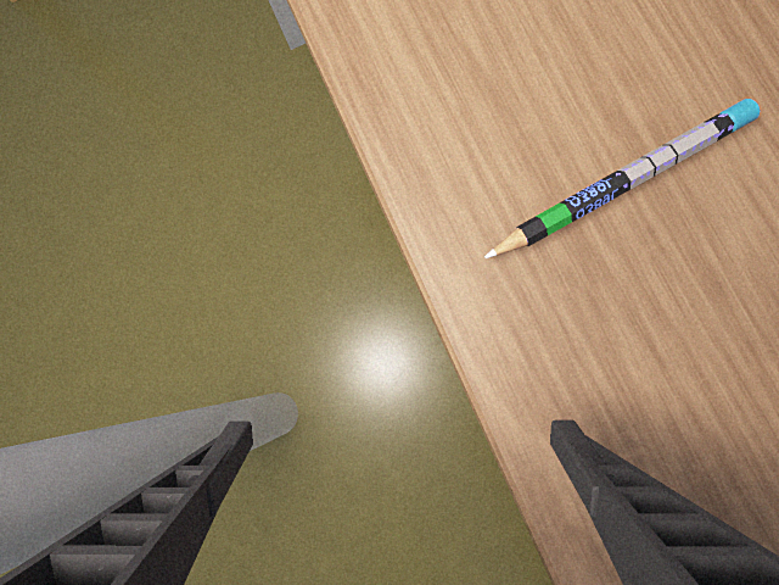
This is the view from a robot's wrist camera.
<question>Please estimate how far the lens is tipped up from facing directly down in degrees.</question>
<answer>Approx. 9 deg</answer>
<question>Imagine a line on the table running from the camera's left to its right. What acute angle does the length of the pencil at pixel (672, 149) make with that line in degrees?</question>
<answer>Approx. 29 deg</answer>
